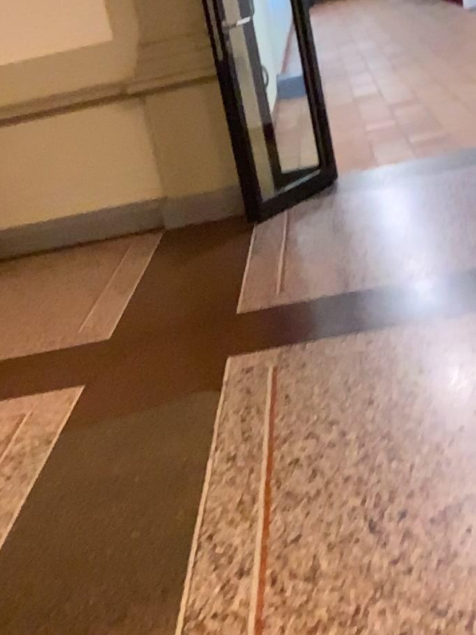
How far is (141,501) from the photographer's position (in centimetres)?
314

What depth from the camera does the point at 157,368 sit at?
4.25m

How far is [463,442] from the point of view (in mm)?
3106

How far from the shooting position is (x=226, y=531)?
2854 mm

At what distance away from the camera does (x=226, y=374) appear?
4.00 m
